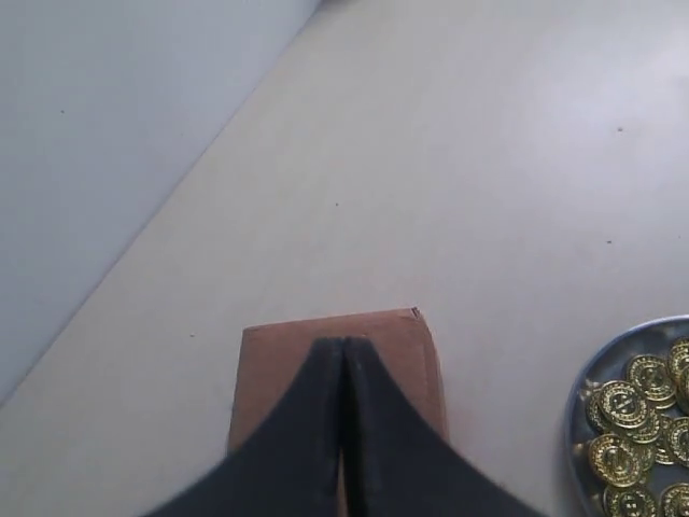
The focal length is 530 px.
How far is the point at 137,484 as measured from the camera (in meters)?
0.46

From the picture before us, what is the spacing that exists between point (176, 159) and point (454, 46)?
1.258 feet

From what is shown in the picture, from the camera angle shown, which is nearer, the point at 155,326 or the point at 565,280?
the point at 565,280

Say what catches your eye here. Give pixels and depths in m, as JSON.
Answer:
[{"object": "box", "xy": [279, 357], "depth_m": 0.372}]

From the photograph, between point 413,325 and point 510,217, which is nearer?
point 413,325

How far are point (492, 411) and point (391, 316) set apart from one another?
0.408 ft

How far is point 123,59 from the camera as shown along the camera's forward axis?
56.4 cm

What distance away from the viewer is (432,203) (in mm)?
548

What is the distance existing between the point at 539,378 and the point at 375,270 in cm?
17.7

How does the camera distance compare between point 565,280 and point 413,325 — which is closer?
point 413,325

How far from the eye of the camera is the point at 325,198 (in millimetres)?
595

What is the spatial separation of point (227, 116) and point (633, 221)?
508 mm

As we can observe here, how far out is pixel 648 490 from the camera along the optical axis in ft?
1.16

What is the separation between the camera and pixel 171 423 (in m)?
0.49

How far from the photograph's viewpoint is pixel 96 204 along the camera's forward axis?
23.00 inches

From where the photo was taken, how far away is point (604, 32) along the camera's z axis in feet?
2.05

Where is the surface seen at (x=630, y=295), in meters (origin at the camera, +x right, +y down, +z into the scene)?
(0.235, 0.050, 0.437)

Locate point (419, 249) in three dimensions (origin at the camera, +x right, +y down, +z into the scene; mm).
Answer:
(75, 14, 520)
